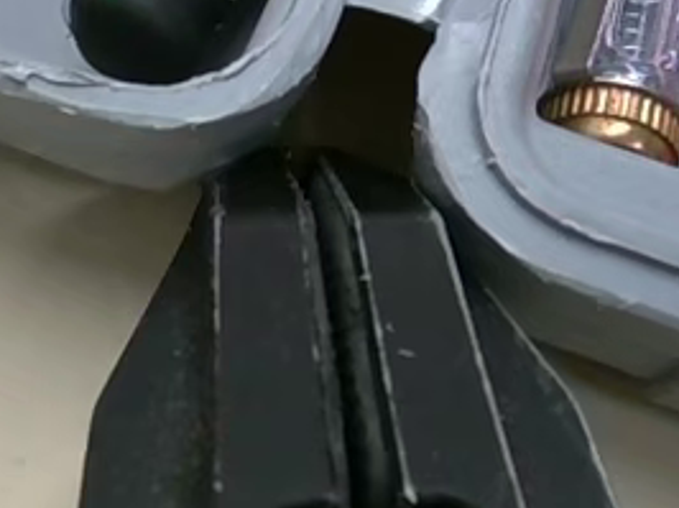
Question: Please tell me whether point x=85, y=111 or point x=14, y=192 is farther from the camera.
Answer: Point x=14, y=192

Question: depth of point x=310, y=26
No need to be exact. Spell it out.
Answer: Eighty millimetres

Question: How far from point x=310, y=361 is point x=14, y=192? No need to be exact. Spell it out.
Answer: Forty-eight millimetres

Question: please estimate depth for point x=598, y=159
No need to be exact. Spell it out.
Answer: Seventy-nine millimetres

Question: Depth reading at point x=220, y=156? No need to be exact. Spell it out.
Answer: Eighty millimetres

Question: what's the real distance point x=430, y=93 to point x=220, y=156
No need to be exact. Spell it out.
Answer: Seventeen millimetres

